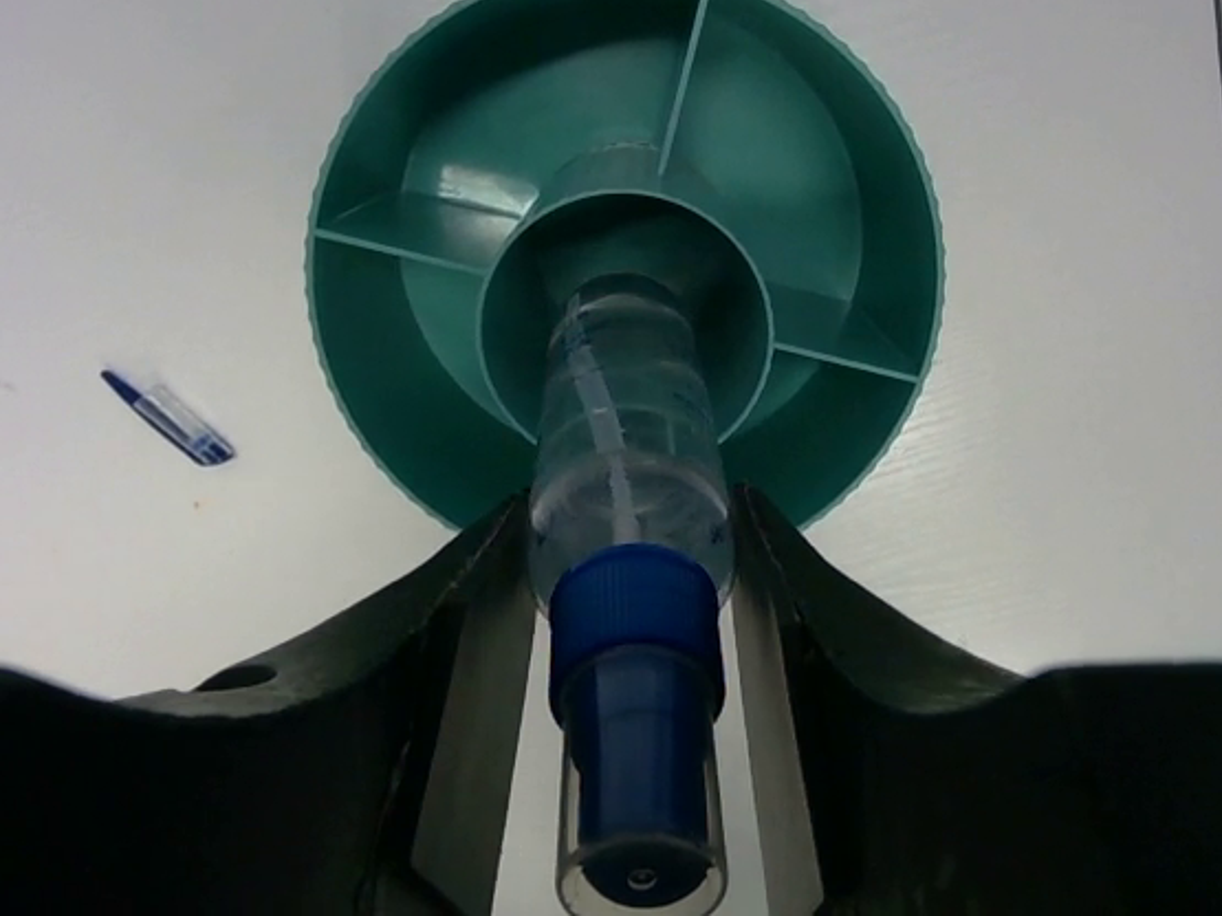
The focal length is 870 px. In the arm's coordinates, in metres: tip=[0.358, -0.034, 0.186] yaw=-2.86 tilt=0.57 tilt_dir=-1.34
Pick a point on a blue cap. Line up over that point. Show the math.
Blue cap: at (637, 604)
Going straight down, the gripper lands at: (634, 506)
Offset right in the picture ≈ 0.001 m
Offset up in the picture ≈ 0.005 m (measured in the arm's xy plane; from this camera angle, the point appears below the landing spot)
Picture right, in the arm's axes = (cos(yaw), sin(yaw)) = (cos(-2.86), sin(-2.86)) = (-0.961, -0.278)
Picture up, in the arm's axes = (-sin(yaw), cos(yaw)) = (0.278, -0.961)
Move = offset right × picture right + offset up × picture up = 0.001 × (-0.961, -0.278) + 0.005 × (0.278, -0.961) = (0.000, -0.005) m
New position = tip + move = (0.358, -0.034) + (0.000, -0.005) = (0.358, -0.039) m
Distance to move = √(0.000² + (-0.005)²) = 0.005 m
Lined up before the move (within 0.02 m)? 0.005 < 0.02, so yes
